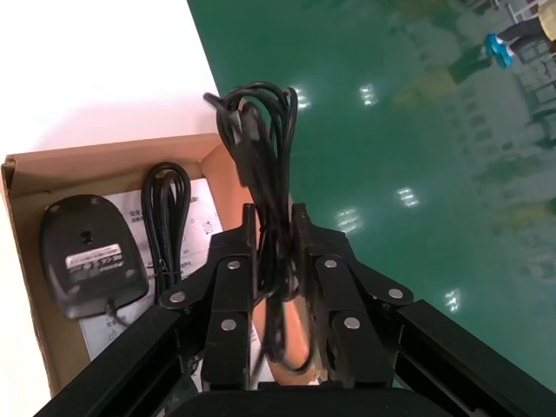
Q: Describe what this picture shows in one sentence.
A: A black two-fingered gripper holds a bundle of black cable over an open cardboard box containing a black device and another cable, with a shiny green floor beyond.
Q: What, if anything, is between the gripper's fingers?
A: The gripper is holding a bundled black cable.
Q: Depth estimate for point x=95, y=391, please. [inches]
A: Depth: 2.7 inches.
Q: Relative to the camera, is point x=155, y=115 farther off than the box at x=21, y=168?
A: Yes.
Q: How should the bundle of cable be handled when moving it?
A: Grip the whole bundle firmly but gently, and lift it slowly so that loose loops don't snag on anything.
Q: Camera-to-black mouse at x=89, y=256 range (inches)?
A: 10.5 inches, roughly.
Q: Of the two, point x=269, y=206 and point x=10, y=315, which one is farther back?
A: point x=10, y=315
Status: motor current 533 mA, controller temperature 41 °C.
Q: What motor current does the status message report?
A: The reported motor current is 533 mA.
